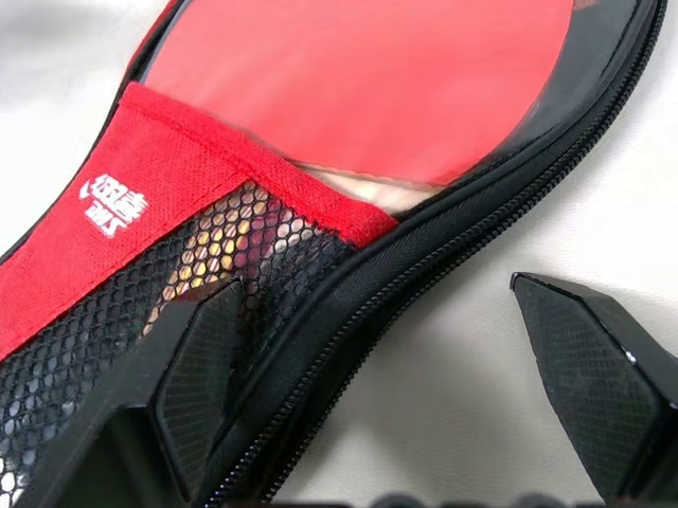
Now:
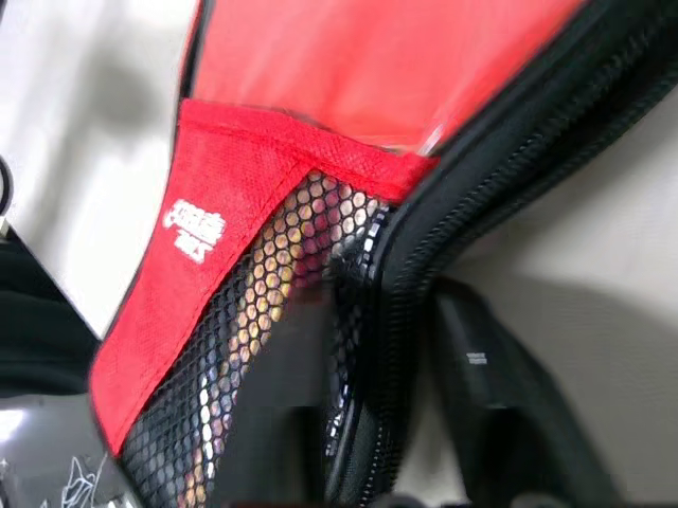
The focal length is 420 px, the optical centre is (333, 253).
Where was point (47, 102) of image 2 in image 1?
out of view
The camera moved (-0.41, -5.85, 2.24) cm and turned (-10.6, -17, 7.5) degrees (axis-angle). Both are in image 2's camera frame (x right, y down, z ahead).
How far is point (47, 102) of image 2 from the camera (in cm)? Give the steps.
In image 1: out of view, so can't triangulate
Estimated depth: about 31.4 cm
